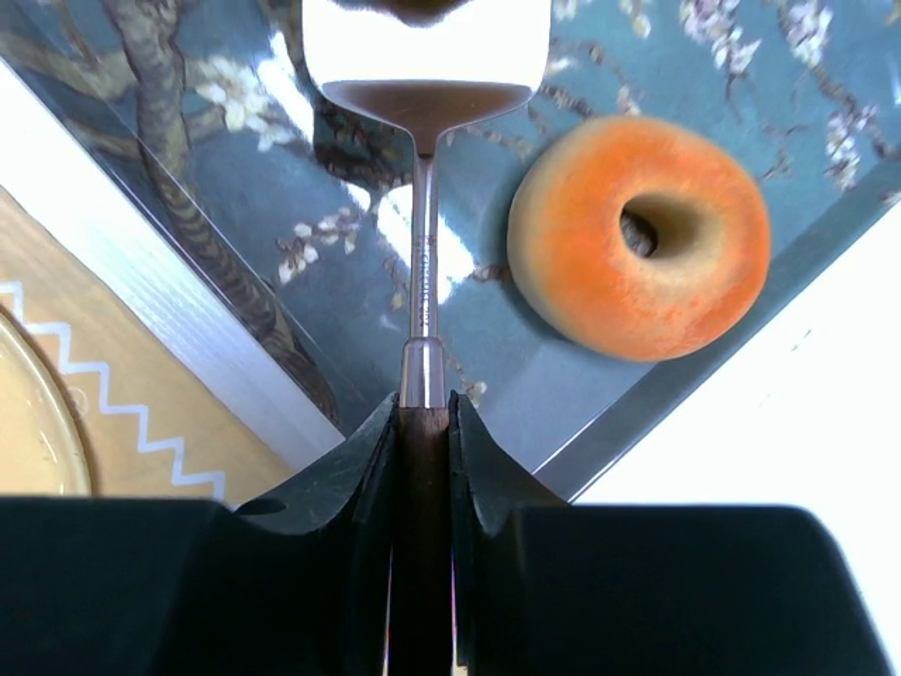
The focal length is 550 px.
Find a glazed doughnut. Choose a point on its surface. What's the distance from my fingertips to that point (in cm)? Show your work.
Where the fingertips would meet: pixel (427, 407), depth: about 14.9 cm
Glazed doughnut: pixel (655, 299), depth: about 18.2 cm
Ahead = object depth - fingertip depth = 18.2 - 14.9 = 3.3 cm
Right of the fingertips: about 7.4 cm
Down from the fingertips: about -3.2 cm
Straight-line distance = sqrt(ahead^2 + right^2 + down^2) = sqrt(3.3^2 + 7.4^2 + (-3.2)^2) = 8.7 cm
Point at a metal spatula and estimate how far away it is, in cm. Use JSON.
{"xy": [427, 66], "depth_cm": 12.7}
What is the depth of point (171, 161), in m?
0.176
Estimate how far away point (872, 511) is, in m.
0.276
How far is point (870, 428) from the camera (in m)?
0.270
